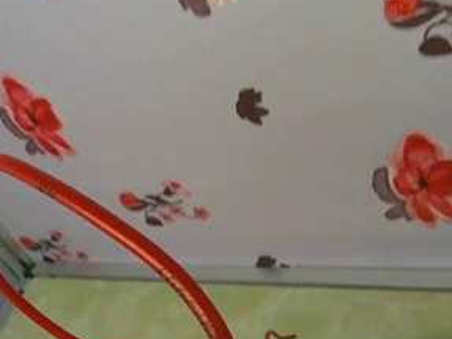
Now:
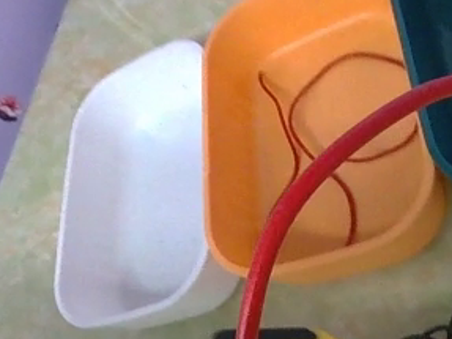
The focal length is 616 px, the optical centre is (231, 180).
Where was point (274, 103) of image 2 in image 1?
out of view
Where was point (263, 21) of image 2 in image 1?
out of view
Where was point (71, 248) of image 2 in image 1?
out of view
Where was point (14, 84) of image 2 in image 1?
out of view
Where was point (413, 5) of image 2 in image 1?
out of view
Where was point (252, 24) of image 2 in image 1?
out of view
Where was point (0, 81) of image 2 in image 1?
out of view
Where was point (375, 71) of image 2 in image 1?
out of view
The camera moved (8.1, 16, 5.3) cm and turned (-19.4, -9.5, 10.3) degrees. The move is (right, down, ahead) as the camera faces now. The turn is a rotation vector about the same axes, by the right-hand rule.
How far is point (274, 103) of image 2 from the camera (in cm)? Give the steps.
In image 1: out of view, so can't triangulate
Estimated depth ≈ 52.6 cm
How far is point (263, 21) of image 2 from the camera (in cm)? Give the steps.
In image 1: out of view, so can't triangulate
Estimated depth ≈ 51.9 cm
